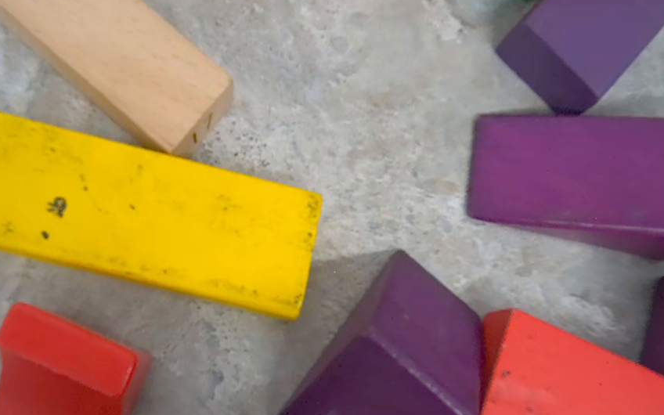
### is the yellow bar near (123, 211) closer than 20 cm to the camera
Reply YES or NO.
YES

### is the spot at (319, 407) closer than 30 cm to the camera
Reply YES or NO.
YES

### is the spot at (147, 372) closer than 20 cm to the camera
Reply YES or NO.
YES

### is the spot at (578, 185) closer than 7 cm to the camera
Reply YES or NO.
NO

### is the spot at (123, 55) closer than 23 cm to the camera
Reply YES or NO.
YES

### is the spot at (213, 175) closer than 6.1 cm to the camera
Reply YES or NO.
NO

